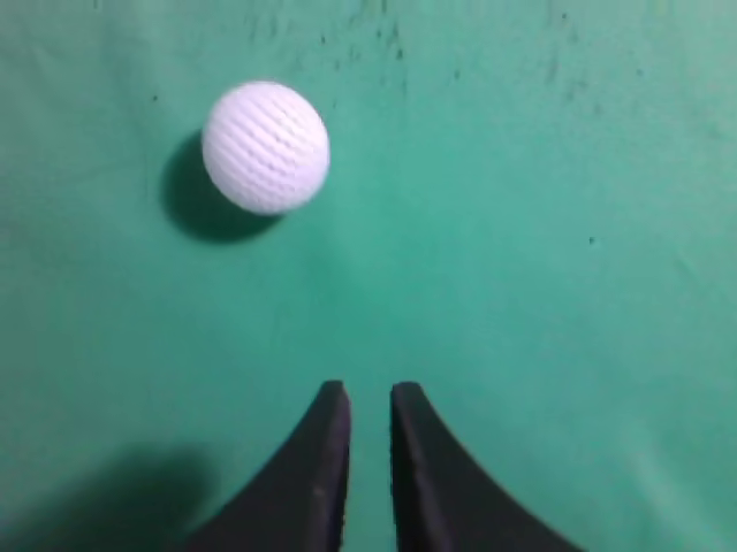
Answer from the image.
1. Estimate depth: pixel (95, 254). Use m. Tell me briefly.
Roughly 0.203 m.
2. camera to pixel (500, 518) longer than camera to pixel (52, 495)?
no
3. I want to know how far pixel (234, 207) is from the camera. Use m. Answer in a sentence.
It's 0.206 m away.
4. camera to pixel (67, 335) longer than camera to pixel (248, 161)?
yes
5. I'd like the distance from the camera to pixel (603, 263). Use m. Answer in a sentence.
It's 0.220 m away.
6. what's the real distance pixel (52, 495) to pixel (248, 161)
Use m. Answer in a sentence.
I get 0.148 m.
